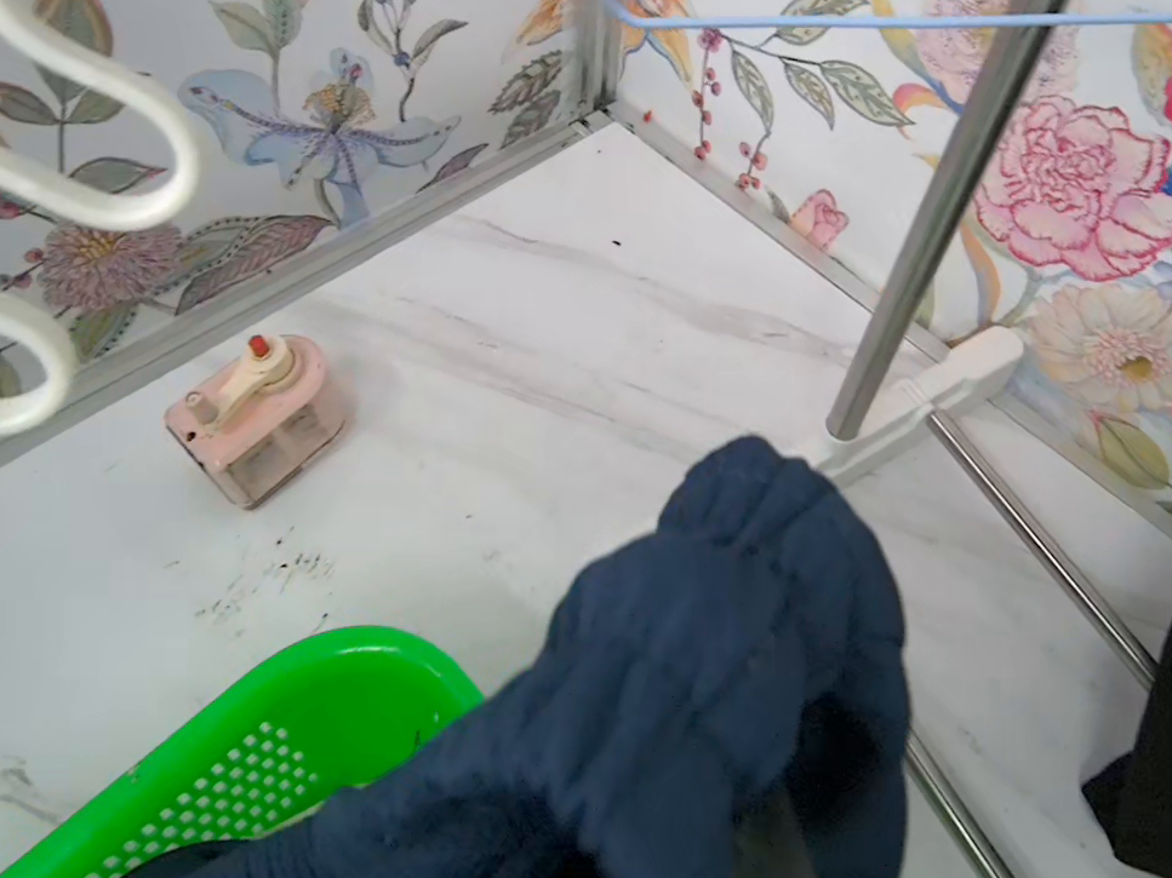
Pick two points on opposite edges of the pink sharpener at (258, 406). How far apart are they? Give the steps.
Actual size ≈ 7.3 cm
Edges: (225, 367), (306, 462)
Apparent size = sqrt((306 - 225)^2 + (462 - 367)^2) = 125 px
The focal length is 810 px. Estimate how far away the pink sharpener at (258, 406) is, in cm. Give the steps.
Distance = focal length * actual size / apparent size = 810 * 7.3 / 125 = 47.3 cm
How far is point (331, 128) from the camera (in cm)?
65.1
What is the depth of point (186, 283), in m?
0.631
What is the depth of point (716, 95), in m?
0.754
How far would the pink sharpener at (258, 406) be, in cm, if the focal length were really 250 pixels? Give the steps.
Distance = focal length * actual size / apparent size = 250 * 7.3 / 125 = 14.6 cm
